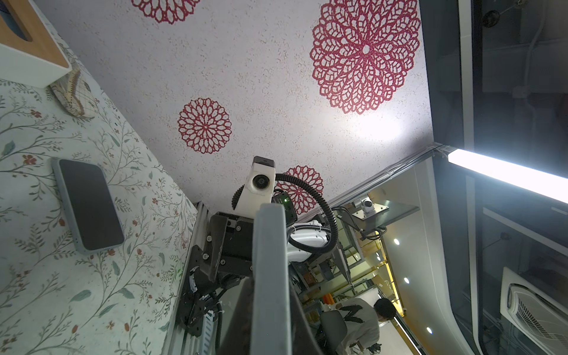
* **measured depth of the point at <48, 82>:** 34.7 cm
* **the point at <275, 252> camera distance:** 7.2 cm
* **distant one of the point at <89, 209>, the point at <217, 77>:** the point at <217, 77>
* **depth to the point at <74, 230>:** 28.4 cm
